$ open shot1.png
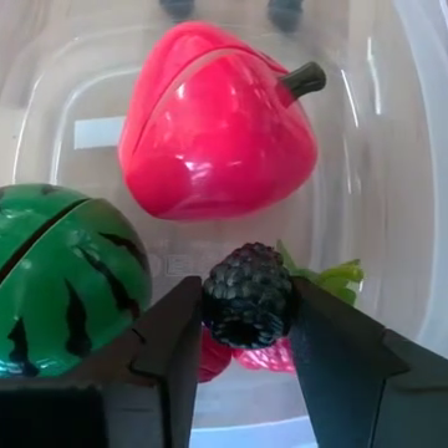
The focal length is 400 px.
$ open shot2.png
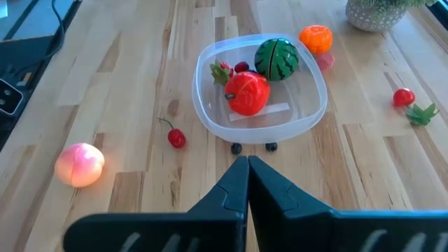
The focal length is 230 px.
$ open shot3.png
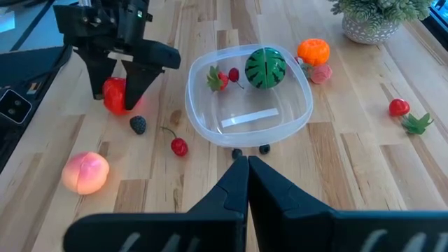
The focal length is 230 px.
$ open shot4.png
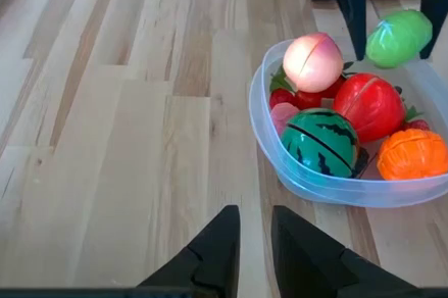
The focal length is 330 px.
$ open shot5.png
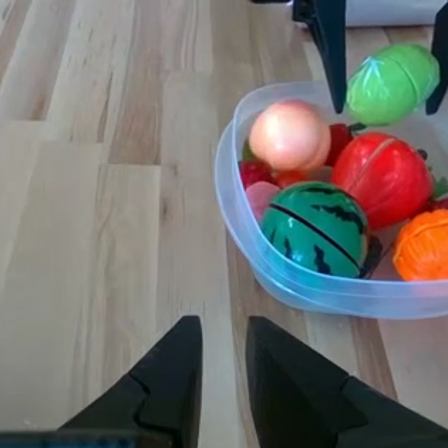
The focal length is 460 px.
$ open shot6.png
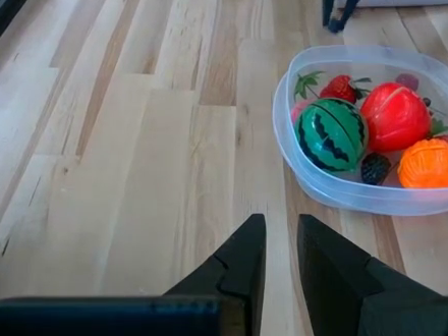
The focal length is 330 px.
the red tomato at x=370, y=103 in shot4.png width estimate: 56 mm
